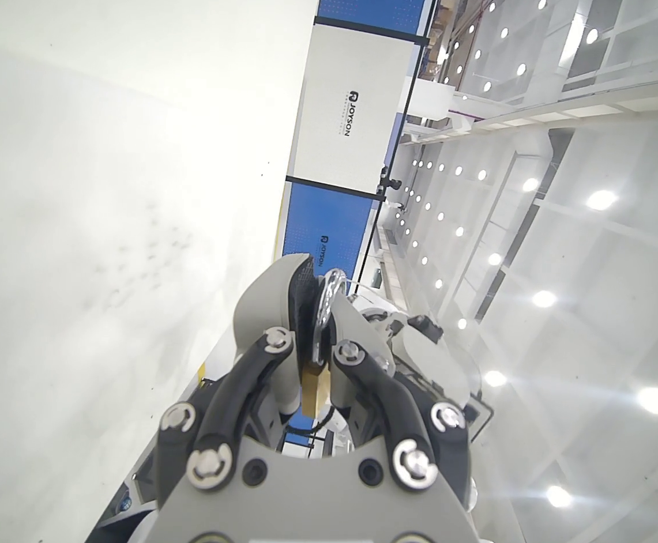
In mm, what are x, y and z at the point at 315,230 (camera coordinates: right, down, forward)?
(-168, -514, 3521)

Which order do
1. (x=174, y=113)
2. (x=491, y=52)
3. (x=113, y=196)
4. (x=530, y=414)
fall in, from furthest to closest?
(x=491, y=52) > (x=530, y=414) > (x=174, y=113) > (x=113, y=196)

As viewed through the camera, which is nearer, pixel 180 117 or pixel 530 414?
pixel 180 117

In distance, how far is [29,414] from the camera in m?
0.132

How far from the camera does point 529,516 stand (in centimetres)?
607.1

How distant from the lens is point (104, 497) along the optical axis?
0.738ft

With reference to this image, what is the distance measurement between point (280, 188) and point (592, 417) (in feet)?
26.766

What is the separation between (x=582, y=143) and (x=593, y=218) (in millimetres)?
1900

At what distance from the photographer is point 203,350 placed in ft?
1.315

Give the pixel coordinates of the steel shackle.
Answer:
(330, 292)

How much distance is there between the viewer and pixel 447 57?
9.518 metres

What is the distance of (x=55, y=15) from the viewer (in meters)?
0.099

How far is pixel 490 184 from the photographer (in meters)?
8.384

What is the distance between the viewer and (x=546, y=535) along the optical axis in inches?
222.44

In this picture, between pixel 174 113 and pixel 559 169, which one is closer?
pixel 174 113

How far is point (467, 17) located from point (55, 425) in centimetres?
1305.3

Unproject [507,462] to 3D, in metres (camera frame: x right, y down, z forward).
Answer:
(4.642, 4.959, 6.776)

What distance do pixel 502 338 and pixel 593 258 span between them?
288.0cm
